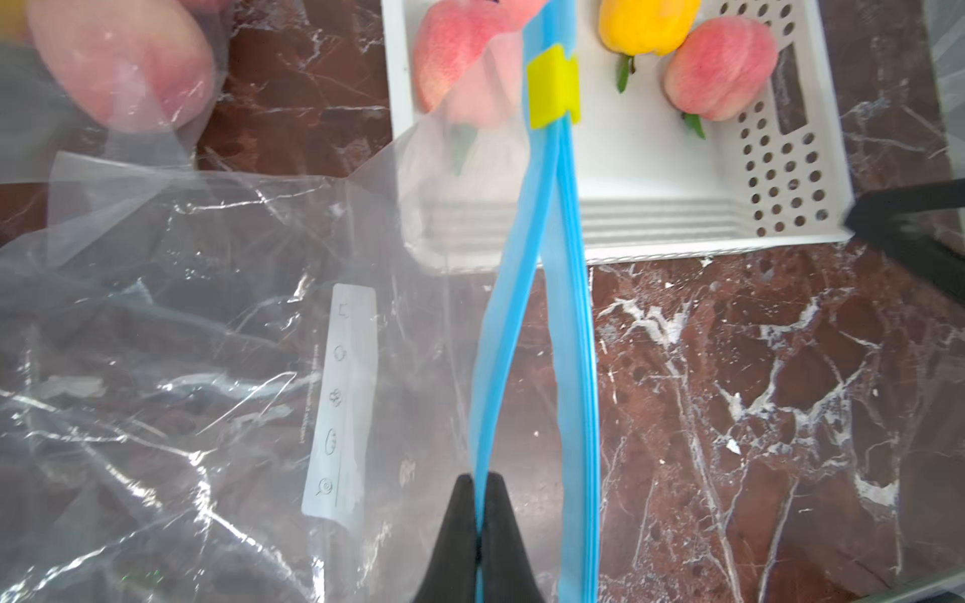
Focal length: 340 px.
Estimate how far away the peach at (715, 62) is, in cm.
28.0
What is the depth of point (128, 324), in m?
0.209
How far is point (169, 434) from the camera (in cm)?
20.9
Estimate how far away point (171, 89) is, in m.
0.185
